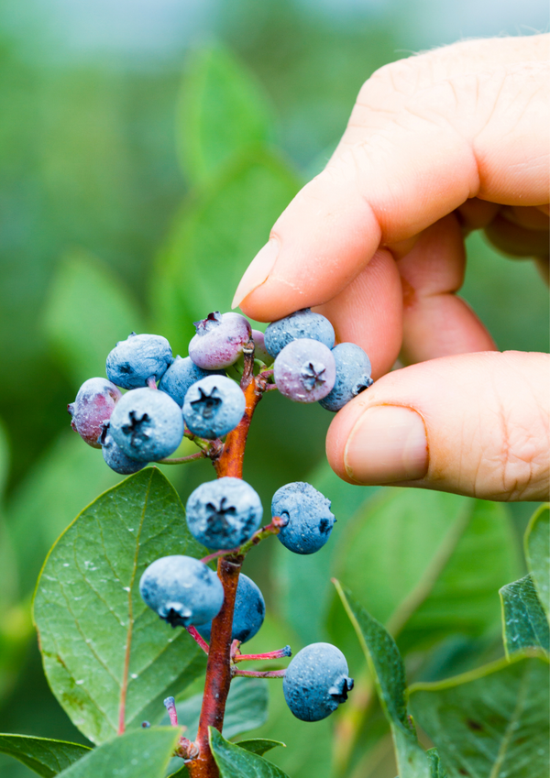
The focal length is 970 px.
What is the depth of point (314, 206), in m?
0.232
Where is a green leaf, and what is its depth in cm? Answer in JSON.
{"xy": [111, 610], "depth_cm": 18.6}
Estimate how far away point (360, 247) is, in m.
0.243
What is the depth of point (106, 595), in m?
0.185
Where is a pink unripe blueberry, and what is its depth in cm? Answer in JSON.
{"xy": [93, 409], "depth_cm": 18.3}
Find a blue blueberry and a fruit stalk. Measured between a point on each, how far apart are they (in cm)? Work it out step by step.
Blue blueberry: at (181, 590), depth: about 15.6 cm
Fruit stalk: at (231, 584), depth: about 16.6 cm
Offset across the image: about 0.8 cm
Depth offset = 16.6 - 15.6 = 1.0 cm
Distance = sqrt(offset across the image^2 + depth offset^2) = sqrt(0.8^2 + 1.0^2) = 1.3 cm
